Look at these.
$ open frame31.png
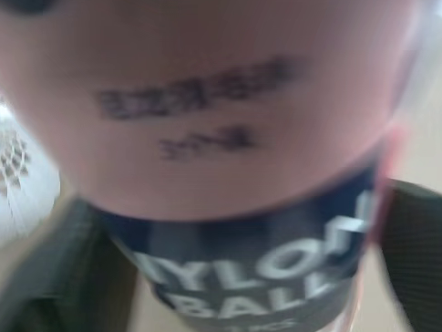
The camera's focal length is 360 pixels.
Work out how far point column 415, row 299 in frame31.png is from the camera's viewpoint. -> 7.2cm
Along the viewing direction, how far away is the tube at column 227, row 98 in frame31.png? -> 4.3cm
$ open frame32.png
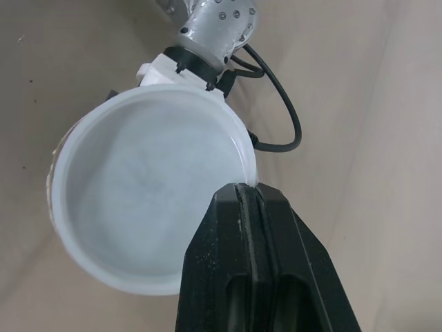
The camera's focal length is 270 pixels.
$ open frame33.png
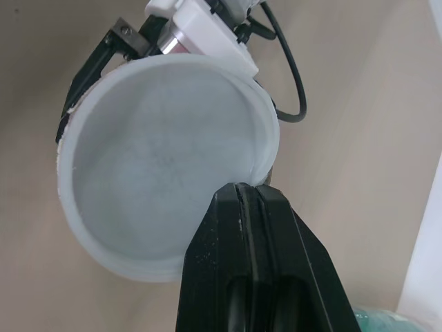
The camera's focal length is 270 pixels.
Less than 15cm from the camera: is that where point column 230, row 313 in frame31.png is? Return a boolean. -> true
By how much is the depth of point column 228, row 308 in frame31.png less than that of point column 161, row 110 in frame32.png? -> 3.6cm
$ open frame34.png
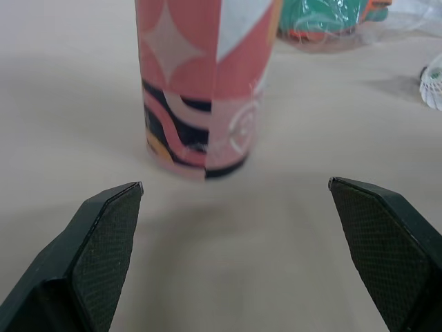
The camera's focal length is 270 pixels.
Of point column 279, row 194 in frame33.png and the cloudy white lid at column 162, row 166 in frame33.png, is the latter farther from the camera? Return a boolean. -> true
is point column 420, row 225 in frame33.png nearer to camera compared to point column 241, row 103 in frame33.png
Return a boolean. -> false
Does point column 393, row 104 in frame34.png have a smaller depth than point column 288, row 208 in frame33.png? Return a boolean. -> false
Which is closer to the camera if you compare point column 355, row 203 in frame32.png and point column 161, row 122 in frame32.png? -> point column 161, row 122 in frame32.png
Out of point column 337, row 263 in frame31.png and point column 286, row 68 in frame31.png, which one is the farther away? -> point column 337, row 263 in frame31.png
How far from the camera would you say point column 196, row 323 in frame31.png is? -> 7.1cm
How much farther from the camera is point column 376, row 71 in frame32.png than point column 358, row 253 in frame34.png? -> 29.4cm
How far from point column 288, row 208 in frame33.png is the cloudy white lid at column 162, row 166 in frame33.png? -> 5.3cm
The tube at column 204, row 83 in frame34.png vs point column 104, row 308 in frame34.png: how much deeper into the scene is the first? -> 5.1cm
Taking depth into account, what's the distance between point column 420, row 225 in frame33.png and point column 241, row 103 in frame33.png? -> 59.5cm
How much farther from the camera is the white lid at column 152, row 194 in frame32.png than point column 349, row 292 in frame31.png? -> 3.6cm
